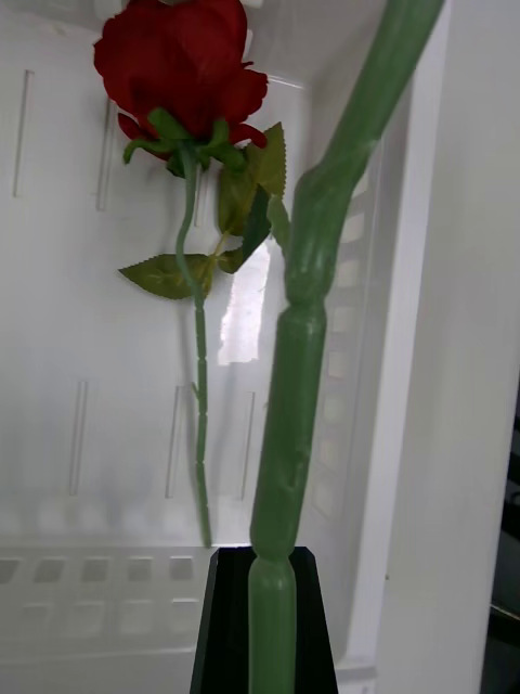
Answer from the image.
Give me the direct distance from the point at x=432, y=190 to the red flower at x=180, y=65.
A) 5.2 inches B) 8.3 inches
B)
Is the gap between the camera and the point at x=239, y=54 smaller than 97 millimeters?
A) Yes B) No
B)
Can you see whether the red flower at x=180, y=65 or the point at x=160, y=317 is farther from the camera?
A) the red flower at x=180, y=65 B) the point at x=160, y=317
B)
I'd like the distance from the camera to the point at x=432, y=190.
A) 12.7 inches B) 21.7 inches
A)
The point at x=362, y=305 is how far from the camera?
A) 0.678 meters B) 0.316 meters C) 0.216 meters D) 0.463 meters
C)
